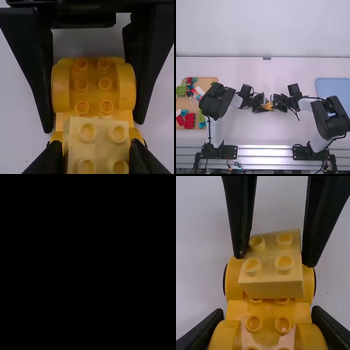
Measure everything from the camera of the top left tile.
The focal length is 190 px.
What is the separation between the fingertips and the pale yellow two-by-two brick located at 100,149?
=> 6 millimeters.
